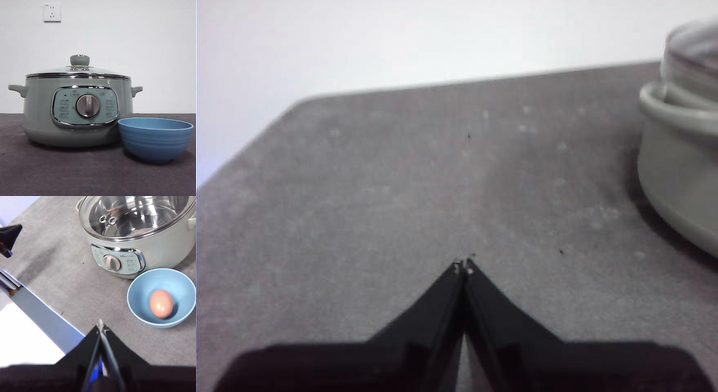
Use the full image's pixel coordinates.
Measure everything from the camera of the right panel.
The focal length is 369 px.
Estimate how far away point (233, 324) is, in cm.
27.6
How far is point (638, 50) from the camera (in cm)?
72.9
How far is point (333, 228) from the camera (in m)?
0.363
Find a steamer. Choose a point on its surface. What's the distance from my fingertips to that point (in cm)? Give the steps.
Where the fingertips would meet: at (462, 271), depth ≈ 13.3 cm
Steamer: at (681, 174), depth ≈ 26.1 cm
Ahead = object depth - fingertip depth = 26.1 - 13.3 = 12.8 cm
Right of the fingertips ≈ 15.3 cm
Down from the fingertips ≈ -4.2 cm
Straight-line distance = √(ahead² + right² + down²) = √(12.8² + 15.3² + (-4.2)²) = 20.4 cm
